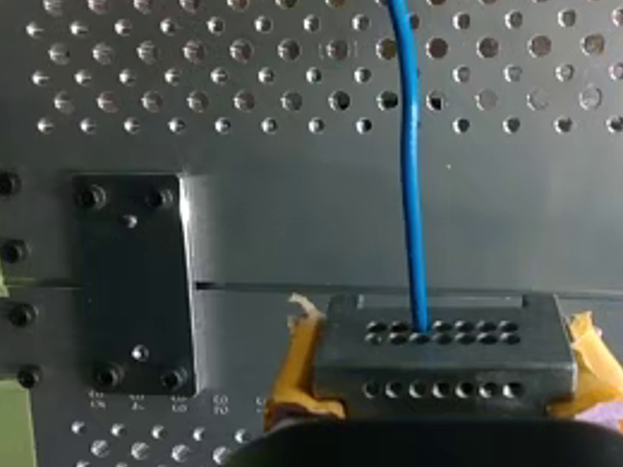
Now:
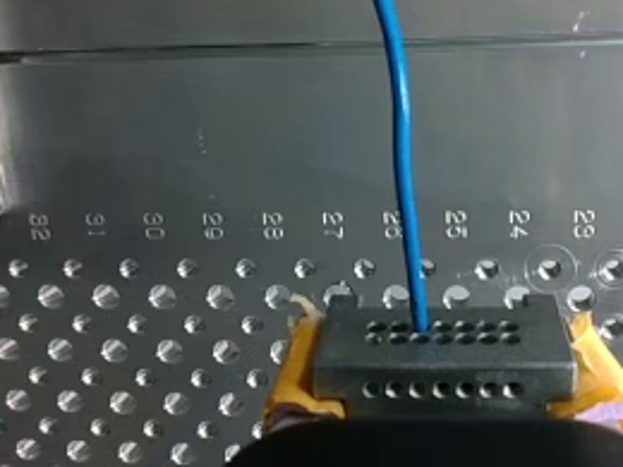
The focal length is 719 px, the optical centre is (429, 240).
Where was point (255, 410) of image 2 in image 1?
out of view
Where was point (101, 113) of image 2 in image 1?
[276, 328]
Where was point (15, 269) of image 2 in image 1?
[197, 434]
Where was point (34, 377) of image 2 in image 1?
out of view
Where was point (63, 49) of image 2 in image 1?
[253, 283]
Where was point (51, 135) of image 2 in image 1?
[238, 341]
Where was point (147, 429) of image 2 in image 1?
out of view
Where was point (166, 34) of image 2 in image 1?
[329, 277]
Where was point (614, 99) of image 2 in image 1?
out of view
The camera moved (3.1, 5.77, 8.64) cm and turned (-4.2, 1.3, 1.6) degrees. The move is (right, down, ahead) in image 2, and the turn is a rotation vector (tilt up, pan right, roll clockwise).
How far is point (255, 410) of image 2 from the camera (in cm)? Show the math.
Match in image 1: out of view, so can't triangulate
Depth: about 25.4 cm
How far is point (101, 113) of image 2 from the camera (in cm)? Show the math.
Match in image 1: (276, 328)
Lens distortion: small
Without the rotation = (276, 328) rotated by (4.2, -1.3, -1.6) degrees = (262, 280)
Disparity in y = 280 - 113 = 167 px
Pixels from centre = 280 - 240 = 40 px
Depth = (focal length * move down - pixels from centre * move ahead) / disparity = (719 * 5.77 - 40 * 8.64) / 167 = (4148.63 - 345.6) / 167 = 3803.03 / 167 = 22.8 cm
